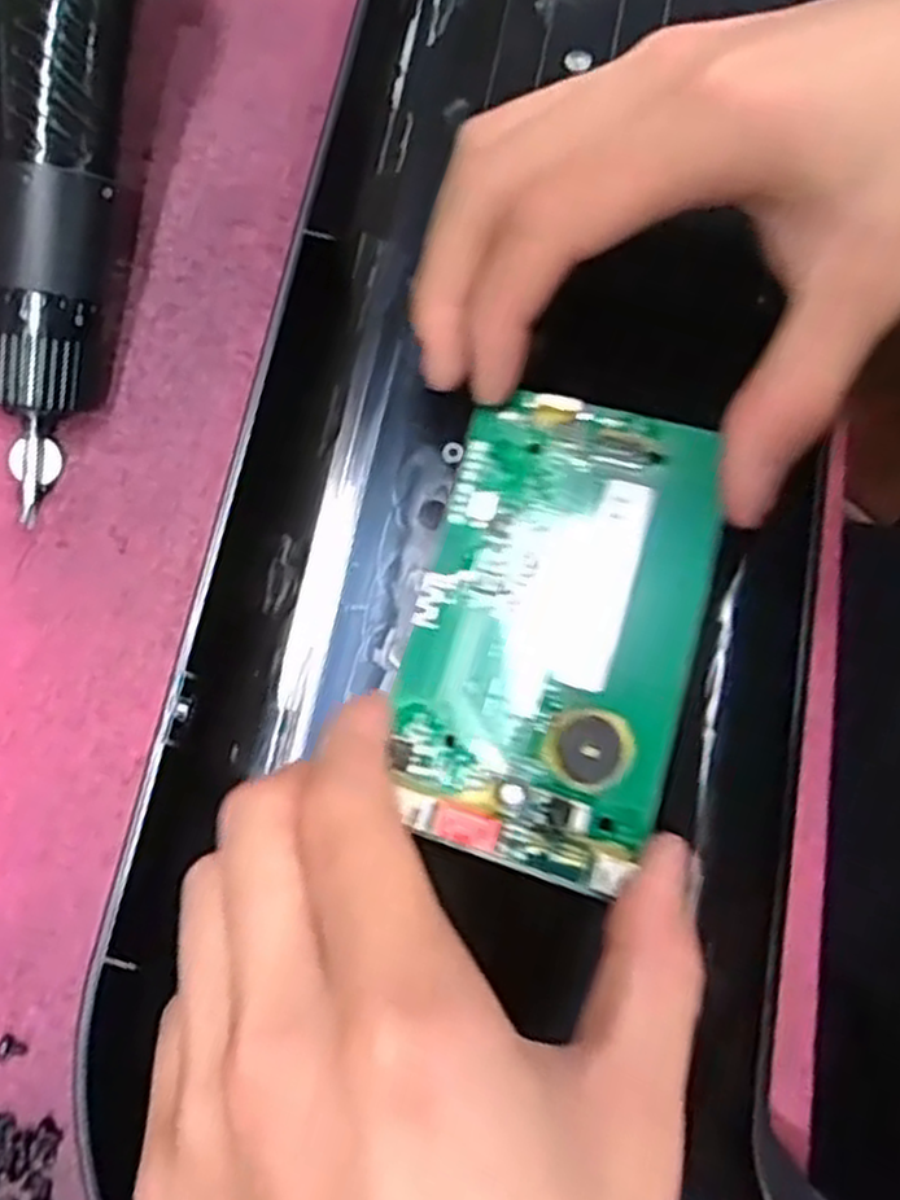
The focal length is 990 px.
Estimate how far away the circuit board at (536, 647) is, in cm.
22.5
